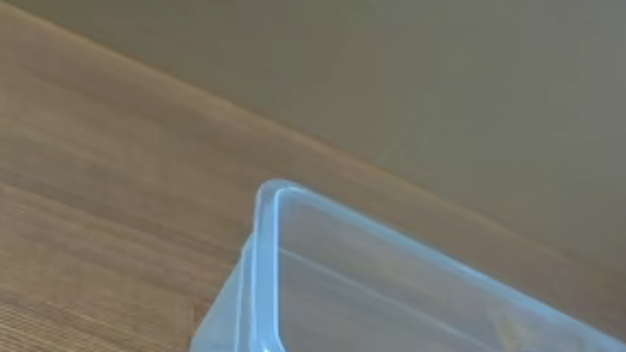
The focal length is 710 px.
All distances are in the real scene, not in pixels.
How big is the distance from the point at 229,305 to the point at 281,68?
0.367 m

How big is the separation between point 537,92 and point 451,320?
35.5cm

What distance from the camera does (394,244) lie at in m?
0.356

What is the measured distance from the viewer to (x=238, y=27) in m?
0.599

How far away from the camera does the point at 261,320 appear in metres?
0.244

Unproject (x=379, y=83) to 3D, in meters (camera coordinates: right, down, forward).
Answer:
(0.055, -0.083, 0.650)

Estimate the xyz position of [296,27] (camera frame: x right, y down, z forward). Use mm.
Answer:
(-16, -127, 607)

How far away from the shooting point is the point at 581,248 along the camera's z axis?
2.596 ft

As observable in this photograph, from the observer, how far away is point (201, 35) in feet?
1.963

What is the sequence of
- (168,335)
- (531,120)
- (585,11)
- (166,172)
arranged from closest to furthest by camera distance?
(168,335) < (166,172) < (585,11) < (531,120)

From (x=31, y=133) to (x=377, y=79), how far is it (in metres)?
0.326

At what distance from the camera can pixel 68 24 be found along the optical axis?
57.4cm

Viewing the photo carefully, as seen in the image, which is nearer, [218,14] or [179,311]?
[179,311]

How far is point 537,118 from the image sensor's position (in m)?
0.695

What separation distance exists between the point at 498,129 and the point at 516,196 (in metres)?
0.083

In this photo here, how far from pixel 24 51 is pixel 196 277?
239 millimetres

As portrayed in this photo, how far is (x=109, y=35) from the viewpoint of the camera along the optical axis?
0.585 metres

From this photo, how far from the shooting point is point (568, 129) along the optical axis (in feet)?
2.315

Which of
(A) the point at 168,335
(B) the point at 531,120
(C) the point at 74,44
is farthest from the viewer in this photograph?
(B) the point at 531,120

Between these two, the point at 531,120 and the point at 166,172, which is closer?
the point at 166,172

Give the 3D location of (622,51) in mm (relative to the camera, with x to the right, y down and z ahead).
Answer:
(260, -109, 667)

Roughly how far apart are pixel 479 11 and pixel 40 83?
0.369m

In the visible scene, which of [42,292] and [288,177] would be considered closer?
[42,292]
